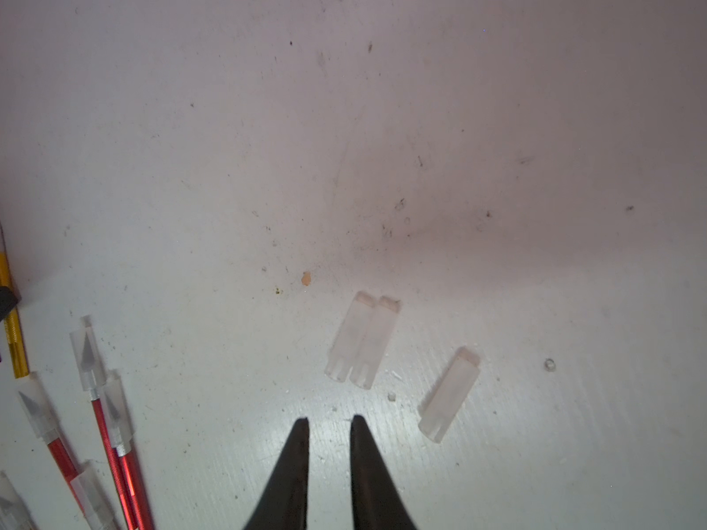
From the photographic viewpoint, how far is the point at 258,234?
174 millimetres

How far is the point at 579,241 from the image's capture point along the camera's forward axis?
0.474 ft

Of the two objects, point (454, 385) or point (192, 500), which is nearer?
point (454, 385)

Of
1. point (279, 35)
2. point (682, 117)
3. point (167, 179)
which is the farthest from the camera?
point (167, 179)

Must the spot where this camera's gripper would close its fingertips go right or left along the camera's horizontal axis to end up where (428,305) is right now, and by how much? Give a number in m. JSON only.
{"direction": "right", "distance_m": 0.045}

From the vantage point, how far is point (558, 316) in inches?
5.85

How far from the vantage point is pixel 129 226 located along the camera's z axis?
0.190 metres

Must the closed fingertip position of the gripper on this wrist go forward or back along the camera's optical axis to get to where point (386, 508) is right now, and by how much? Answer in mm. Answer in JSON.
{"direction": "back", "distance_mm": 34}

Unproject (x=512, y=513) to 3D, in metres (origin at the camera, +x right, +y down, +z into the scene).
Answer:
(0.082, 0.120, 0.161)

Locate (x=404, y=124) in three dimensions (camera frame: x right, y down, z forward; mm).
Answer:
(25, -67, 154)

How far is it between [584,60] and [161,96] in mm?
226

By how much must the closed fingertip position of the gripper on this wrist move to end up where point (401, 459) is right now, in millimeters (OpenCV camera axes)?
(33, 51, 74)

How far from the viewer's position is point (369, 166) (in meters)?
0.159

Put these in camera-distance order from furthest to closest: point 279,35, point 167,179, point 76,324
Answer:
1. point 76,324
2. point 167,179
3. point 279,35

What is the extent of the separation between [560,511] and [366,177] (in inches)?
7.28

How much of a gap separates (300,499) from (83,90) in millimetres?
265

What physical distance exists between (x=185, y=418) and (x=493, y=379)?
7.67 inches

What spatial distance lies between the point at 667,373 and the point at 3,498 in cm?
48.3

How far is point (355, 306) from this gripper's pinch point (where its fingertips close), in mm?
77

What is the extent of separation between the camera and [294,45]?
16.0cm

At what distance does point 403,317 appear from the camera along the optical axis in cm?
16.2

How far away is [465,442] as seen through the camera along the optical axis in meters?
0.162

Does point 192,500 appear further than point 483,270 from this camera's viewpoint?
Yes

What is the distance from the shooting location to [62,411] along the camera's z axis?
0.712 ft

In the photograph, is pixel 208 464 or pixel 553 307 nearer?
pixel 553 307

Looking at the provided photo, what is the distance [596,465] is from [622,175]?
127 millimetres

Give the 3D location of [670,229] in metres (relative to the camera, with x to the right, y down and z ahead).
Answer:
(0.135, -0.014, 0.138)
